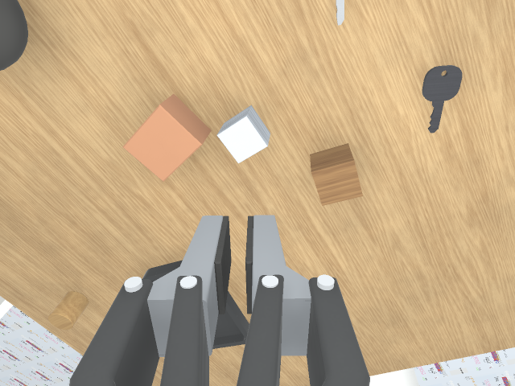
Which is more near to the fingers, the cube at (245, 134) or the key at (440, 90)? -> Should be the cube.
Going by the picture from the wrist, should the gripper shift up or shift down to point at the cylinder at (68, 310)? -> That's a move down.
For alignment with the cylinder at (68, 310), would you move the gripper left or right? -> It's left for the cylinder at (68, 310).
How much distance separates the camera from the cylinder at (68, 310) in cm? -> Estimated at 36.5 cm.
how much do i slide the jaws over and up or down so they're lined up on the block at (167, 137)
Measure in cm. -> Move 5.8 cm left and 1.1 cm up to align with the block at (167, 137).
